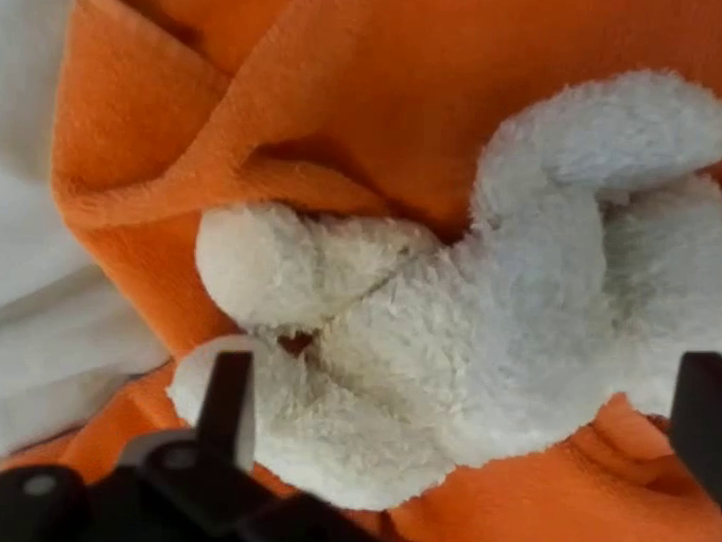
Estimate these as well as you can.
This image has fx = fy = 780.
From the white plush bear-like toy at (538, 311), how far is the crumpled orange fabric cloth at (527, 5)? (Unit: centimetres)
=> distance from the white plush bear-like toy at (538, 311) to the crumpled orange fabric cloth at (527, 5) is roughly 9.8 centimetres
Is it more than 50 centimetres from the camera to the crumpled orange fabric cloth at (527, 5)?
=> No
distance from camera to the white plush bear-like toy at (538, 311)? (Unit: centimetres)
=> In camera coordinates, the white plush bear-like toy at (538, 311) has a depth of 21.7 centimetres.
Depth reading at the spot at pixel (689, 120)? (Unit: centimetres)
=> The image puts the spot at pixel (689, 120) at a depth of 22.6 centimetres.
Which has the lower depth value, the spot at pixel (60, 492) or the spot at pixel (383, 10)?
=> In this photo, of the spot at pixel (60, 492) and the spot at pixel (383, 10), the one closer to the camera is the spot at pixel (60, 492).
what is distance of the spot at pixel (665, 210) to the camera
(Unit: centimetres)
=> The camera depth at the spot at pixel (665, 210) is 23.4 centimetres.
